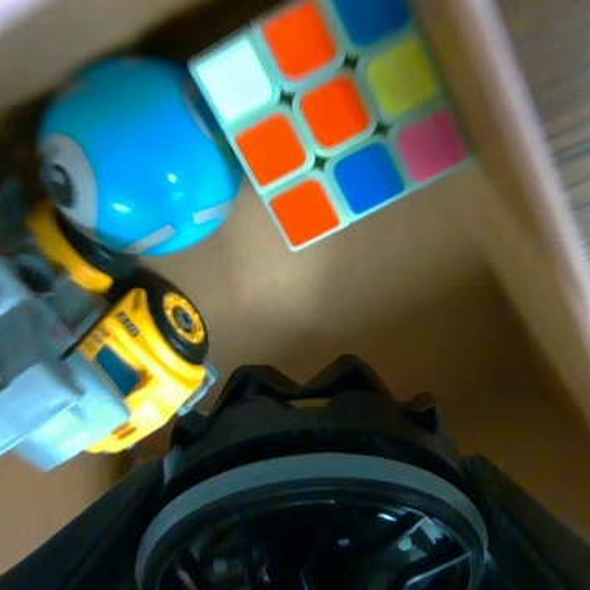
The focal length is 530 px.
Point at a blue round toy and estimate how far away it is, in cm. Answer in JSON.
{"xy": [141, 172], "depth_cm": 14.3}
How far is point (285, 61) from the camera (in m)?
0.131
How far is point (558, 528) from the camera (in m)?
0.066
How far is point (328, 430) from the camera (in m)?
0.075
